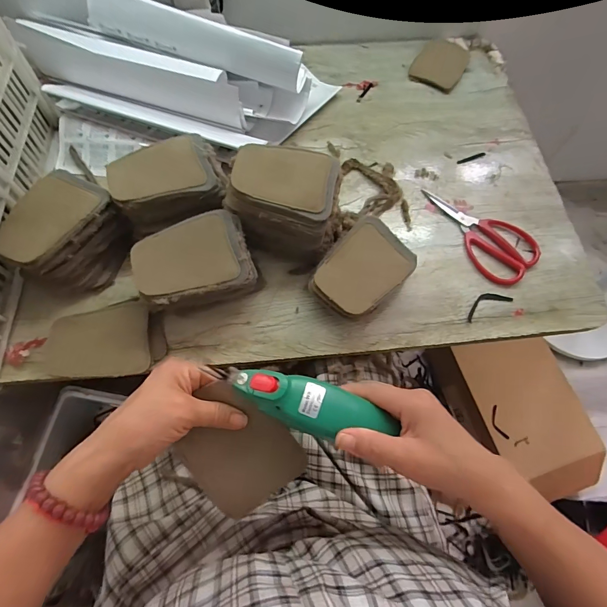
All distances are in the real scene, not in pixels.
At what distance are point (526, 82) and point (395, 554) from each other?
1222mm

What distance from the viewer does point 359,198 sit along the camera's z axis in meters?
0.579

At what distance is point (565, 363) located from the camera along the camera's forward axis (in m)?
1.088

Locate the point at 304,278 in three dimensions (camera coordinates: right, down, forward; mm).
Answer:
(1, -34, 521)

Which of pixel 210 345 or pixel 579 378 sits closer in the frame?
pixel 210 345

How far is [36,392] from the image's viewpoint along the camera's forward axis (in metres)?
0.780

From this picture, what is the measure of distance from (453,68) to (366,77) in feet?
0.536

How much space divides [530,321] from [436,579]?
0.379 m

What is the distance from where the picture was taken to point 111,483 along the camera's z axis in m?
0.278

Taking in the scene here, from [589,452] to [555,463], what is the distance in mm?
87

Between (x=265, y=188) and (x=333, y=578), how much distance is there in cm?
37.7

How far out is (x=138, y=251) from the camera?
1.424 feet

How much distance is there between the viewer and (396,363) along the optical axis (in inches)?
41.04

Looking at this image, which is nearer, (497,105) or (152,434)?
(152,434)

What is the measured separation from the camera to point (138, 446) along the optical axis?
274mm

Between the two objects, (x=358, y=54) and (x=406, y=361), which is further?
(x=406, y=361)

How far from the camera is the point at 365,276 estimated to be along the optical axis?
467 mm

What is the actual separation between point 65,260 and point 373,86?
597mm

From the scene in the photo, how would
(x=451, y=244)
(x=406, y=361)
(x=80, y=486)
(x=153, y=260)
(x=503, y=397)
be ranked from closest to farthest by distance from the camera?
(x=80, y=486) < (x=153, y=260) < (x=451, y=244) < (x=503, y=397) < (x=406, y=361)

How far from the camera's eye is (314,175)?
0.447 meters

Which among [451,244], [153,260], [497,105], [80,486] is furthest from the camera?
[497,105]

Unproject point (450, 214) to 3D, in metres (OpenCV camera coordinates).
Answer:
(0.228, -0.137, 0.572)

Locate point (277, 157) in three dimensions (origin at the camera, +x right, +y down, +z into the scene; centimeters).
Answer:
(-3.2, -17.6, 44.6)
